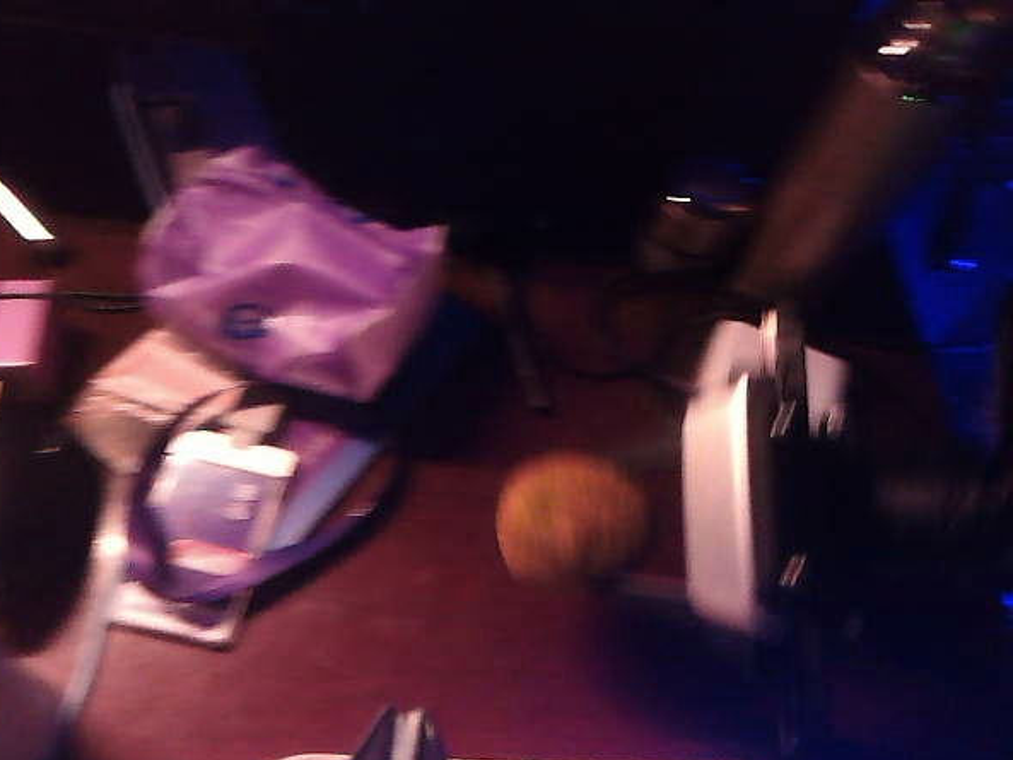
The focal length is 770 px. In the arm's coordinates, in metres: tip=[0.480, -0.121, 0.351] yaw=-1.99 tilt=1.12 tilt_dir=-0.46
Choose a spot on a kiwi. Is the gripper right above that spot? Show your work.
Kiwi: at (569, 521)
Going straight down, the gripper lands: below the picture
Offset right in the picture ≈ 0.062 m
Offset up in the picture ≈ 0.126 m
Picture right, in the arm's axes = (cos(yaw), sin(yaw)) = (cos(-1.99), sin(-1.99)) = (-0.407, -0.913)
Picture up, in the arm's axes = (-sin(yaw), cos(yaw)) = (0.913, -0.407)
Move = offset right × picture right + offset up × picture up = 0.062 × (-0.407, -0.913) + 0.126 × (0.913, -0.407) = (0.090, -0.108) m
New position = tip + move = (0.480, -0.121) + (0.090, -0.108) = (0.570, -0.229) m
Distance to move = √(0.090² + (-0.108)²) = 0.141 m
Lined up (within 0.02 m)? 0.141 ≥ 0.02, so no
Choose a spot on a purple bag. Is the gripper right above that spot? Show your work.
Purple bag: at (287, 275)
Going straight down, the gripper lands: below the picture
Offset right in the picture ≈ -0.075 m
Offset up in the picture ≈ 0.257 m
Picture right, in the arm's axes = (cos(yaw), sin(yaw)) = (cos(-1.99), sin(-1.99)) = (-0.407, -0.913)
Picture up, in the arm's axes = (-sin(yaw), cos(yaw)) = (0.913, -0.407)
Move = offset right × picture right + offset up × picture up = -0.075 × (-0.407, -0.913) + 0.257 × (0.913, -0.407) = (0.265, -0.036) m
New position = tip + move = (0.480, -0.121) + (0.265, -0.036) = (0.745, -0.157) m
Distance to move = √(0.265² + (-0.036)²) = 0.267 m
Lined up (within 0.02 m)? 0.267 ≥ 0.02, so no
